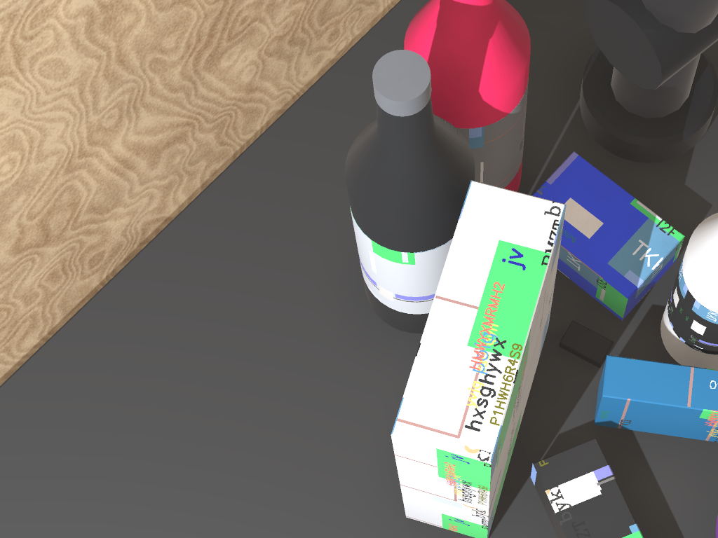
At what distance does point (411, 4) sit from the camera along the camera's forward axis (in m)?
1.149

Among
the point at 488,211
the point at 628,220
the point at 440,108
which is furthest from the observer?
the point at 628,220

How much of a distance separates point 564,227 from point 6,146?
420mm

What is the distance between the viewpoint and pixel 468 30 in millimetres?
872

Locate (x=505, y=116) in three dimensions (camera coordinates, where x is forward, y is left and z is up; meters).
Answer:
(0.944, -0.090, 0.094)

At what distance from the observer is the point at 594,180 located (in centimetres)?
103.9

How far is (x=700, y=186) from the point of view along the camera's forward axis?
108.1 centimetres

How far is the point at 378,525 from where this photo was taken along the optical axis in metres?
1.009

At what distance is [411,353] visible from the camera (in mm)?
1051

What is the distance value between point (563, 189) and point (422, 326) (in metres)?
0.133

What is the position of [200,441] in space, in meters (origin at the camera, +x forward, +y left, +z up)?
(1.038, 0.107, -0.117)

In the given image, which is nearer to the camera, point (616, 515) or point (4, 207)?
point (616, 515)

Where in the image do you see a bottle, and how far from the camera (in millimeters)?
(405, 192), 862 millimeters

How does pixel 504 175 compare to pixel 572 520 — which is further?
pixel 504 175

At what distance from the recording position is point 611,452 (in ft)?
3.335

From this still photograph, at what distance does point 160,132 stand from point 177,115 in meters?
0.020

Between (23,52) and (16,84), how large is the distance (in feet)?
0.098

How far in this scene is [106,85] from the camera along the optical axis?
1.195m
